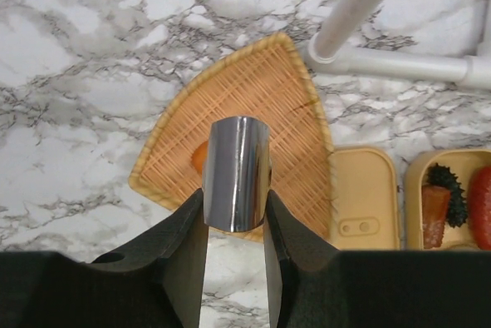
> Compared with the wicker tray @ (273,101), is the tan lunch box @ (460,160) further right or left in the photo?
Right
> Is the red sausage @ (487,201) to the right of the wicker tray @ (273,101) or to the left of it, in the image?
Right
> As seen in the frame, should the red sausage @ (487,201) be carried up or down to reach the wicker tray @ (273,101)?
Up
